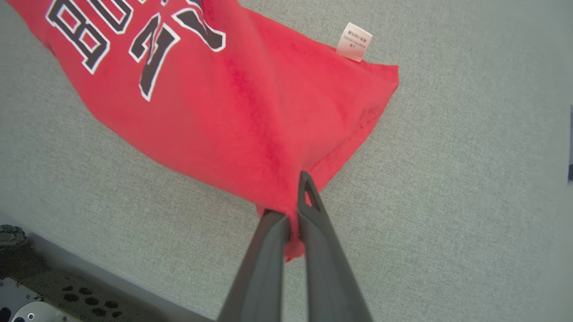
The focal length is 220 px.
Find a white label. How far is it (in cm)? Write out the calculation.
Pixel: (352, 44)
Edge pixels: (341, 36), (366, 49)
Span in the image = √((366 − 341)² + (49 − 36)²) = 28 px
Physical span ≈ 2.7 cm
Depth = focal length × physical span ÷ span in the image = 220 × 2.7 ÷ 28 = 21.2 cm
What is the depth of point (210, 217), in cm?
20.2
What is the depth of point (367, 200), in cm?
21.1
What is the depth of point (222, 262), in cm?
20.2
